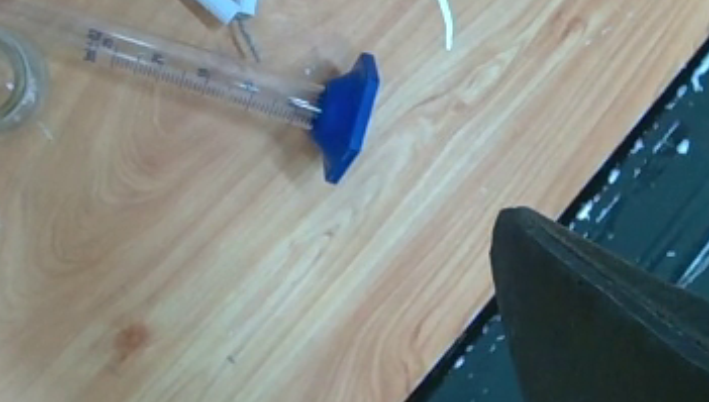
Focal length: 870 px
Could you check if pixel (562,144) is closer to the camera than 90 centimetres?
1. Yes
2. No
1.
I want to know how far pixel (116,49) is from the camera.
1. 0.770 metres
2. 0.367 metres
2.
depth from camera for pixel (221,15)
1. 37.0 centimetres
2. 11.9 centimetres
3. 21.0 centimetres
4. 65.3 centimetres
1.
